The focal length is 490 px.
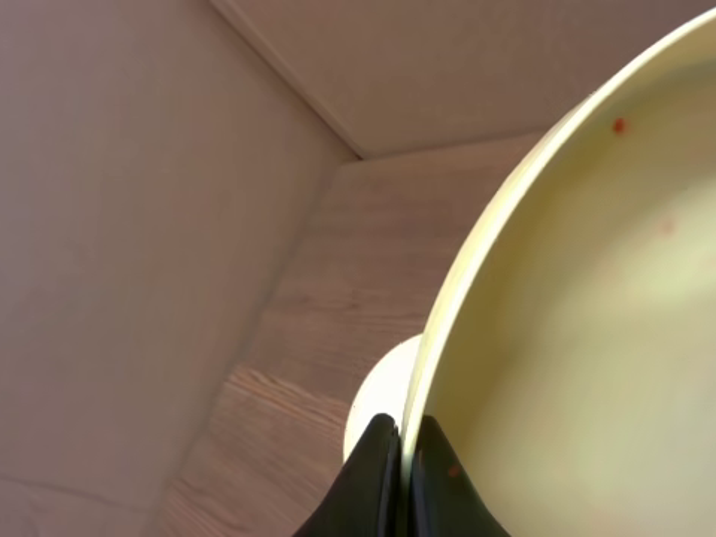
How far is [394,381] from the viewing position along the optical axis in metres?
0.494

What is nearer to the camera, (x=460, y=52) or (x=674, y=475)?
(x=674, y=475)

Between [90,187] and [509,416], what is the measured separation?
647mm

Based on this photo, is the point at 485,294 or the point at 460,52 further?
the point at 460,52

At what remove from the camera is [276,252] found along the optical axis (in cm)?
79.5

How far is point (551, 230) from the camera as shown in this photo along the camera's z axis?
10.1cm

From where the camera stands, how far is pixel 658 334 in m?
0.117

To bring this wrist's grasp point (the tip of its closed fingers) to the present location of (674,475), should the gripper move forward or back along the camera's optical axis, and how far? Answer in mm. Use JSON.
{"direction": "forward", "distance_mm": 34}

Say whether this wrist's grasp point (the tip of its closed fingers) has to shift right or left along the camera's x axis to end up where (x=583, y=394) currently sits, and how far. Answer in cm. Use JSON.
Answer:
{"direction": "right", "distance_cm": 4.7}

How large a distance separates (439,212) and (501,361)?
52.5 cm

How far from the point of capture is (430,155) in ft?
2.288

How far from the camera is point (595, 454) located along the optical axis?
11.9cm

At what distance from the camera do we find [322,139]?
0.837 m

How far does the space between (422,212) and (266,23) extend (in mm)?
327

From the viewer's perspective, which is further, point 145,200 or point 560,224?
point 145,200

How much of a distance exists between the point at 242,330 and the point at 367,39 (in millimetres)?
454

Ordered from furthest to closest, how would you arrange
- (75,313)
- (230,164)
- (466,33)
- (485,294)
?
1. (230,164)
2. (75,313)
3. (466,33)
4. (485,294)

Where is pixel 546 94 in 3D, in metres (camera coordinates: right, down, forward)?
(0.210, -0.194, 0.521)

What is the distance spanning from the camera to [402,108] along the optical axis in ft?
2.187

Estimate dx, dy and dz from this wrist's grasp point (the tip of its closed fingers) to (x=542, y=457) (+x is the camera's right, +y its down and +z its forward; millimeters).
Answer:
(37, 12, 19)

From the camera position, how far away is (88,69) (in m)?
0.618

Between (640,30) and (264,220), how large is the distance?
0.560 metres

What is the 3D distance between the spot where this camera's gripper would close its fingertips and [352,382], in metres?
0.479

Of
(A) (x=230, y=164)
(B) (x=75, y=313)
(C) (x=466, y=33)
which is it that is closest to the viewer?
(C) (x=466, y=33)

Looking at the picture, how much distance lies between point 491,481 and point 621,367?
0.141ft

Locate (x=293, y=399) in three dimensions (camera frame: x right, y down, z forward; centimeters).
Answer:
(-8.0, 16.4, 61.8)

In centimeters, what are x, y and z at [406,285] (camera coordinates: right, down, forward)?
(6.0, 2.1, 58.7)
